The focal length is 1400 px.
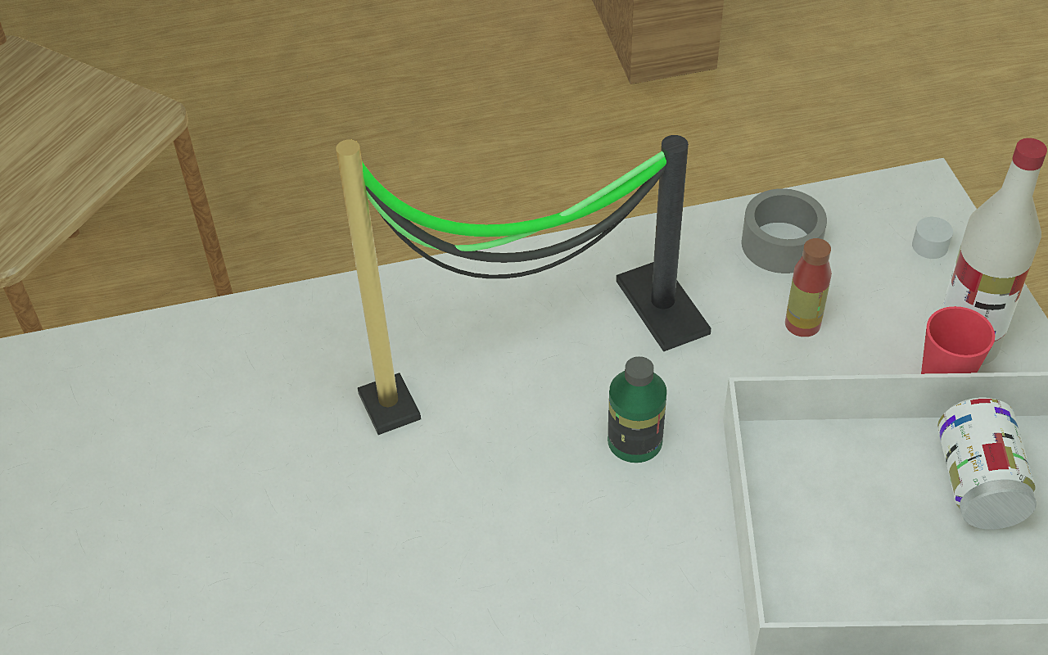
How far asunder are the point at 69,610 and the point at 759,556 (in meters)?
0.71

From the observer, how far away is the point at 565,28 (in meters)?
3.08

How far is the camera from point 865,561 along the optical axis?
1.44m

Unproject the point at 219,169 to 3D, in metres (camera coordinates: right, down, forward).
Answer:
(-0.611, -0.316, 2.808)

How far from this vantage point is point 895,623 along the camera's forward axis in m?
1.32

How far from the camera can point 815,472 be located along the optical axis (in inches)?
59.64

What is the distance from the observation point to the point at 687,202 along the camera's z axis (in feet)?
8.90

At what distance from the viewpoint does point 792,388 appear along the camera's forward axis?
1.52 meters

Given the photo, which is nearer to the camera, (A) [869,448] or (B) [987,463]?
(B) [987,463]

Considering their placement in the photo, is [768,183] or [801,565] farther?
[768,183]

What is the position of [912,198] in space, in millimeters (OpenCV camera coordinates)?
(495, -164, 1787)

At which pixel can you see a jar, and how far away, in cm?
[987, 463], 142.4 cm

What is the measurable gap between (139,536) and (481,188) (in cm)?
139.8

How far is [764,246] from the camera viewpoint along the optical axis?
1.69 m

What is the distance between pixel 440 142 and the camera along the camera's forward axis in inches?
112.01

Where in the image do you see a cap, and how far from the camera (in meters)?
[932,237], 1.701 meters

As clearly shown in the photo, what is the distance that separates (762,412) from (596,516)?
0.22 m

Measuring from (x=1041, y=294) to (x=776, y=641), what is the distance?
143.5 cm
